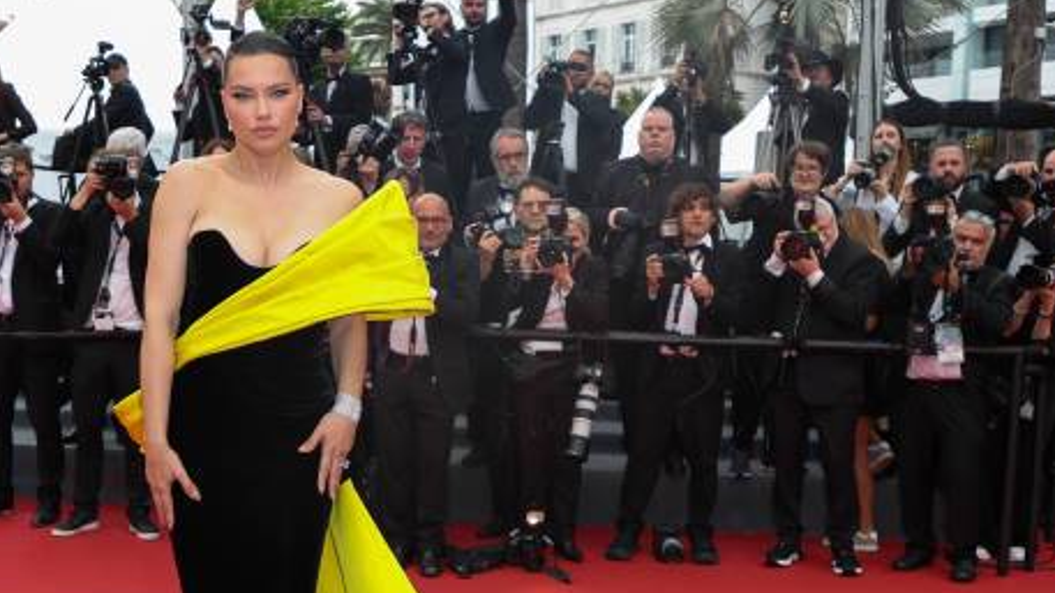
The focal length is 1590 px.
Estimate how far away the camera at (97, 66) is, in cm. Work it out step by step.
Endpoints: (109, 42), (90, 89)
Actual size ~ 31.0 cm
Apparent size = sqrt((109 - 90)**2 + (89 - 42)**2) = 51 px
Distance = focal length * actual size / apparent size = 1590 * 31.0 / 51 = 966.5 cm
